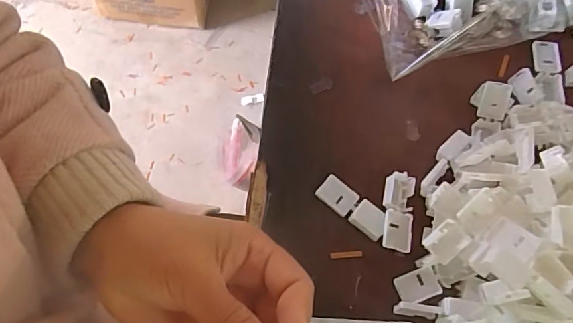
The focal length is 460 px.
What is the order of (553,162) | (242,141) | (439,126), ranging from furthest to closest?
(242,141) > (439,126) > (553,162)

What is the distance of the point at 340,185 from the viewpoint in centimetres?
33.9

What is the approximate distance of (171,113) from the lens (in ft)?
3.70

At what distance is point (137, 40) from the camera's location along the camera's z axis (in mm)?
1180

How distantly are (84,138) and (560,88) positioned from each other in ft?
1.19

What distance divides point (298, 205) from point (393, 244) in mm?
71

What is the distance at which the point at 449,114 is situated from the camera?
36.9cm

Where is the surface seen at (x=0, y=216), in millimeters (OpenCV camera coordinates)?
(-143, 27, 229)

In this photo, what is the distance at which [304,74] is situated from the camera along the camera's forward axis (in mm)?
373

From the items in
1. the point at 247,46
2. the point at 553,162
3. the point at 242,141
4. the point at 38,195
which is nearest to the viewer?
the point at 38,195

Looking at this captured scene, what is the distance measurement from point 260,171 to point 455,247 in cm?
14.3

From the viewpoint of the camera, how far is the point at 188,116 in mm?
1127

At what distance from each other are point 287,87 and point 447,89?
130 millimetres

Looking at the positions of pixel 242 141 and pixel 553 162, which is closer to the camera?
pixel 553 162

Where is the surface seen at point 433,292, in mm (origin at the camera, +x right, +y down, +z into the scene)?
(98, 87, 311)

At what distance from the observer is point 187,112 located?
44.58 inches

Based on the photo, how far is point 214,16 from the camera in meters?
1.33

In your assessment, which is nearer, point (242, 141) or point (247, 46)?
point (242, 141)

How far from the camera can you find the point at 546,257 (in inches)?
11.05

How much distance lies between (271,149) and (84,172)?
134 mm

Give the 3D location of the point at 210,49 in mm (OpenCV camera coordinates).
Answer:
(-199, -294, 1209)

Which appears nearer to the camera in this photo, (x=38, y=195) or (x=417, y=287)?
(x=38, y=195)

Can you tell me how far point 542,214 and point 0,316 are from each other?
31.7cm
